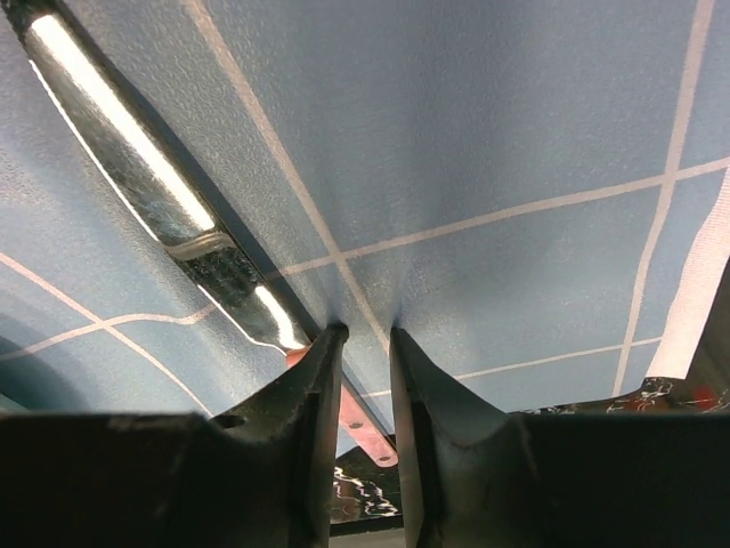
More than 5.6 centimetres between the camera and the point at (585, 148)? yes
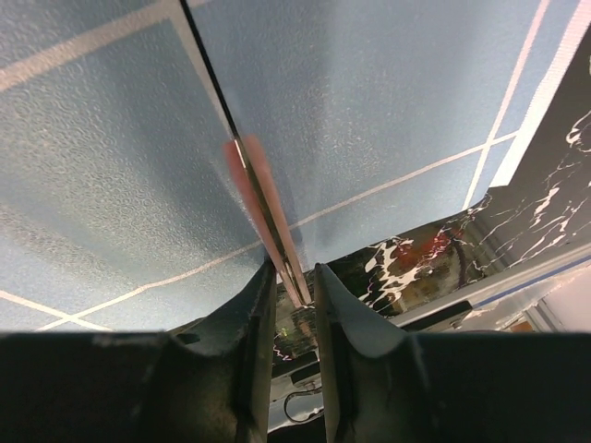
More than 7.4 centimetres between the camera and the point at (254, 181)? yes
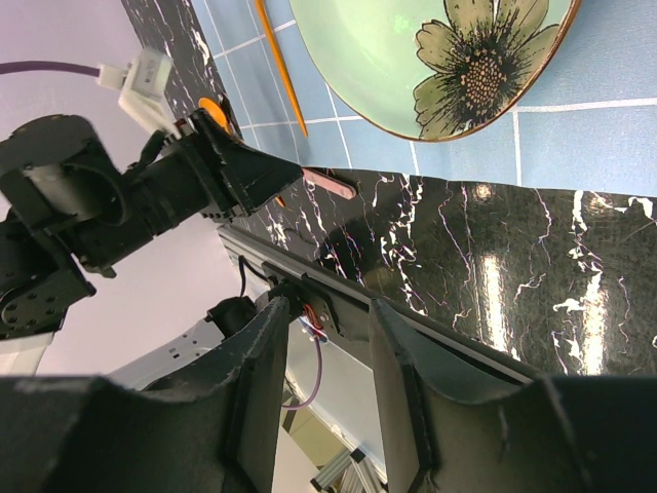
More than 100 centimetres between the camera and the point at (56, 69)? no
